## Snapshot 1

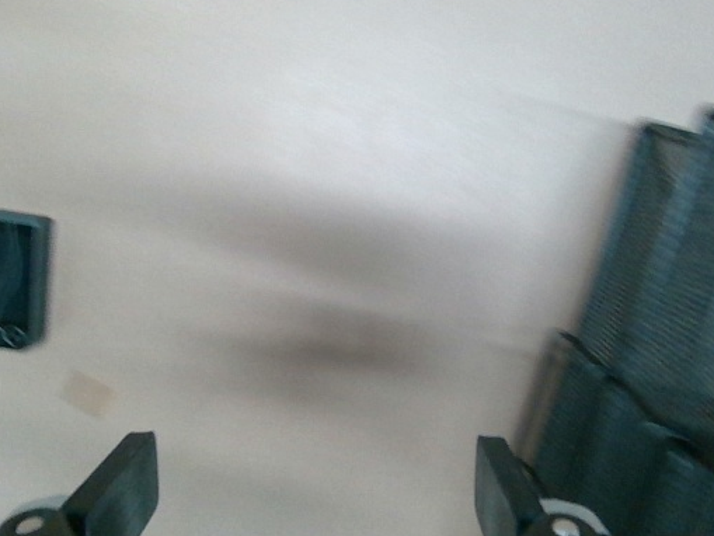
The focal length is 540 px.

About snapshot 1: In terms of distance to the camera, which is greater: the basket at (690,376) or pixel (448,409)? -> Pixel (448,409) is more distant.
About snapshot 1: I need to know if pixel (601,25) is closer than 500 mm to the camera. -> Yes.
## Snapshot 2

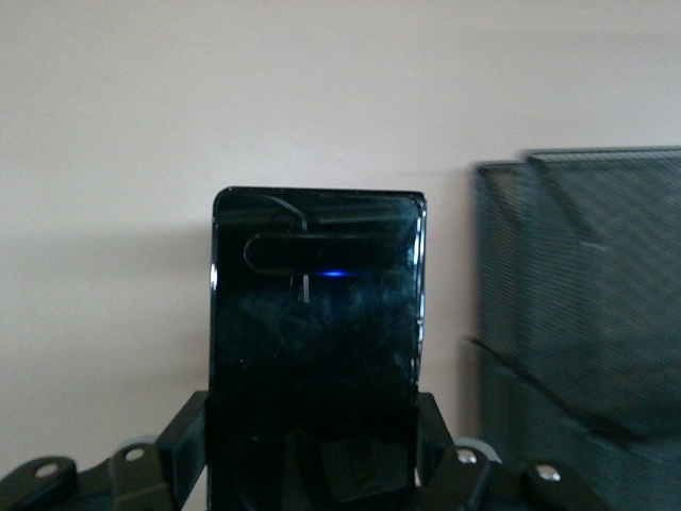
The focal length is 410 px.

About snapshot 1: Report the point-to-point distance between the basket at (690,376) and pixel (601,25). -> It's about 205 mm.
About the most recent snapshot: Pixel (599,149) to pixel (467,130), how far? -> Estimated: 110 mm.
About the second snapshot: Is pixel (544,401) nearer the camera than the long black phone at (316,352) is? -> No.
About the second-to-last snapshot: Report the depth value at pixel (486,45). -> 310 mm, roughly.
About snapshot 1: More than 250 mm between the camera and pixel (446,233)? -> Yes.
